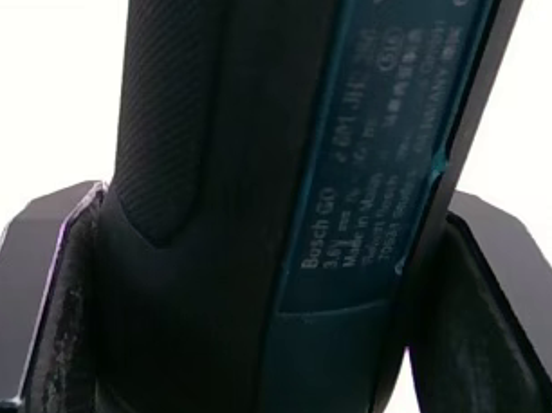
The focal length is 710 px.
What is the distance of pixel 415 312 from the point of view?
0.259 ft

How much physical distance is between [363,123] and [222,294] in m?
0.021

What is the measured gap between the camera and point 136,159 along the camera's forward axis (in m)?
0.068

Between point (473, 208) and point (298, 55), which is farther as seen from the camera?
point (473, 208)

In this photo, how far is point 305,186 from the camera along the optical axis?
61mm

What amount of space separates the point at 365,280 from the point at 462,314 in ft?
0.039

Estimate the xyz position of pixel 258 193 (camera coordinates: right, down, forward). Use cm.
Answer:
(-0.2, -0.1, 6.2)

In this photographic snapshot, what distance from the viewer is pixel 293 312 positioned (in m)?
0.068

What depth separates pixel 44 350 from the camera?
0.061 metres

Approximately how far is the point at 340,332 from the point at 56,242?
3.0 cm

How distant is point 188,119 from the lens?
0.201ft

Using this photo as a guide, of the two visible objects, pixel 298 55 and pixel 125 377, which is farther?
pixel 125 377

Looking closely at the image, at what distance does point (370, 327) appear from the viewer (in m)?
0.072

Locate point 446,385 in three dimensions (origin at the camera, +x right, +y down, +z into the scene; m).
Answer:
(0.018, 0.019, 0.078)

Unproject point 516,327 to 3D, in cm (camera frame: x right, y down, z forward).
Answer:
(2.1, 1.1, 6.6)

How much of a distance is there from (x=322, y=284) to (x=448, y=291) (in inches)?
0.67

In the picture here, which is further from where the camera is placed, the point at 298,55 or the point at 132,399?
the point at 132,399

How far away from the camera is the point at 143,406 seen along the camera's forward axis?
79 mm

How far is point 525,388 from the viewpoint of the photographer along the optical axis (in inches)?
2.53

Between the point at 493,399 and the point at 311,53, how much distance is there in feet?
0.121

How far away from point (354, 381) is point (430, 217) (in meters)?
0.020
